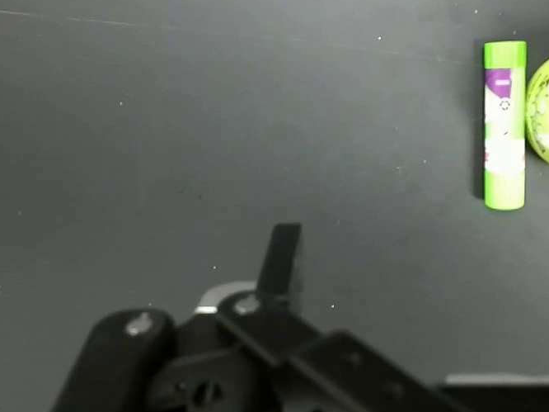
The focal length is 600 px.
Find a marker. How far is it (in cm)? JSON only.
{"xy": [504, 52], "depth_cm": 38.1}
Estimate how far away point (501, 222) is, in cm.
42.7
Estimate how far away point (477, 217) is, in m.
0.43
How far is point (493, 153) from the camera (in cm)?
39.5
